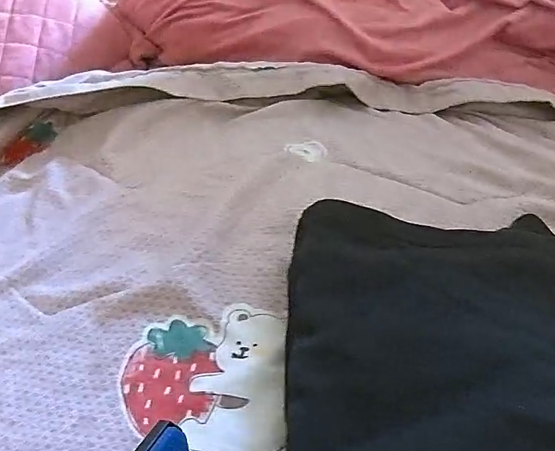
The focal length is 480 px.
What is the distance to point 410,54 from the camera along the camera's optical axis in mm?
477

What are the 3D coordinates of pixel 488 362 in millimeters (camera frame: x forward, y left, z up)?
(171, -84, -54)

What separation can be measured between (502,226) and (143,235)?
0.24 metres

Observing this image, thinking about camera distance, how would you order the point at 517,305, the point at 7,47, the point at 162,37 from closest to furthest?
the point at 517,305
the point at 7,47
the point at 162,37

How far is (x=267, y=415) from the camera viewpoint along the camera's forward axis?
7.49 inches

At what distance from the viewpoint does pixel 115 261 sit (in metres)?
0.27

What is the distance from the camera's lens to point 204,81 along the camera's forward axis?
1.439ft

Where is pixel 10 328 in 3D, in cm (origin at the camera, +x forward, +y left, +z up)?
(23.3, 15.2, -4.9)

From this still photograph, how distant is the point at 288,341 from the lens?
0.668ft

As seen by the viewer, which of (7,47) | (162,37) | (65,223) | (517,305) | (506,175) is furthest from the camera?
(162,37)

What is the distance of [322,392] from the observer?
171mm

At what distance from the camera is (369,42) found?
18.77 inches

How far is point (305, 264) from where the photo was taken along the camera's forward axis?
0.23 meters

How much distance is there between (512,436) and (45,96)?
1.412 ft

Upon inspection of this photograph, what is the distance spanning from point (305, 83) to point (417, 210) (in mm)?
202

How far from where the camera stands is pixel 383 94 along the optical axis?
47.7 centimetres

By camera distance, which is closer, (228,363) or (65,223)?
(228,363)

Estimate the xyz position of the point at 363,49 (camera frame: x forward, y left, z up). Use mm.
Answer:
(479, -84, 189)

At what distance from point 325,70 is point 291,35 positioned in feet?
0.25

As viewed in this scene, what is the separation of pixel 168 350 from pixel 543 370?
0.17 m

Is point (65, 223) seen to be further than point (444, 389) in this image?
Yes

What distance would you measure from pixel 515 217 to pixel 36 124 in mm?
422
